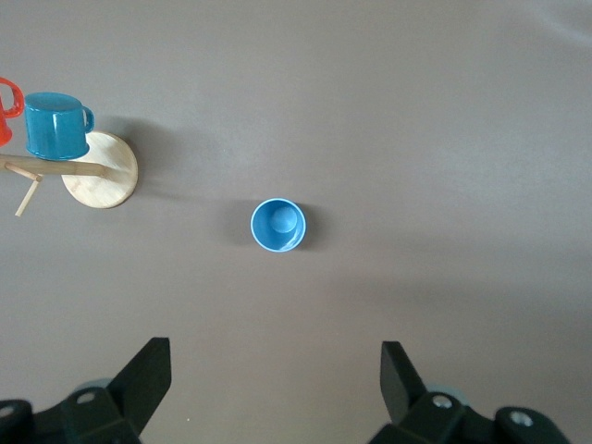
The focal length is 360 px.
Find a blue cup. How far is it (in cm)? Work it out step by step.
Position in the image: (54, 115)
Edges: (59, 93), (59, 159)
Size in the image = 159 − 93 = 66 px
Actual size ≈ 8.8 cm
Depth = focal length × actual size / size in the image = 360 × 8.8 / 66 = 48.0 cm
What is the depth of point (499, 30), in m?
0.574
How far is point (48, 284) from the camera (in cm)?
64.1
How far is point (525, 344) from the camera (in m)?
0.630
